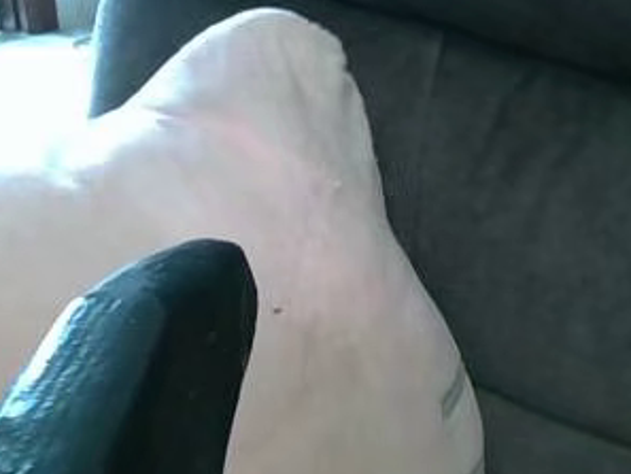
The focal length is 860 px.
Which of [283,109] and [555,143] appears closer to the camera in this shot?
[283,109]

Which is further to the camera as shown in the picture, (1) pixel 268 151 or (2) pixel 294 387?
(1) pixel 268 151

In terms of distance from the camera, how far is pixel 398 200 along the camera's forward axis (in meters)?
0.515

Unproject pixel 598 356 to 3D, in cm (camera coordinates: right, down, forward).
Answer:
(16.0, 6.6, 47.6)

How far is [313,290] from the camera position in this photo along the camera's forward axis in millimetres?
371

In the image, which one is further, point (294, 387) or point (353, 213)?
point (353, 213)

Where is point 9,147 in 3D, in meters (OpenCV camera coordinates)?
(-0.121, -0.036, 0.354)

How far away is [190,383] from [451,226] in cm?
43.4

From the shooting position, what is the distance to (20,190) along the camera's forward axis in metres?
0.328

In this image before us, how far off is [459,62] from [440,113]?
3.2 centimetres

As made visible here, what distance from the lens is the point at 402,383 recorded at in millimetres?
397

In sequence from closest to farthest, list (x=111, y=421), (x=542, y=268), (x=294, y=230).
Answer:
1. (x=111, y=421)
2. (x=294, y=230)
3. (x=542, y=268)

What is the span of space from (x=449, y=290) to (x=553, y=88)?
0.430ft

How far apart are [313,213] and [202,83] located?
0.271ft

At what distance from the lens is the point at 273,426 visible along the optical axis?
1.088 feet

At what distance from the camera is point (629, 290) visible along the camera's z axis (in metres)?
0.468

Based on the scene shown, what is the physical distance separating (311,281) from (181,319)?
0.291 metres

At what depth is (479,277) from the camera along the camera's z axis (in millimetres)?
499

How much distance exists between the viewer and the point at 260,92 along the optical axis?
0.417 meters

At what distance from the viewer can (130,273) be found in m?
0.087

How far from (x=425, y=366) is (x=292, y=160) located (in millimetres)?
118

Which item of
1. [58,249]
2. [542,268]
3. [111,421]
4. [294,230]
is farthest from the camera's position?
[542,268]

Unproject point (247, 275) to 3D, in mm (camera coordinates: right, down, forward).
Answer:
(-8, 4, 105)
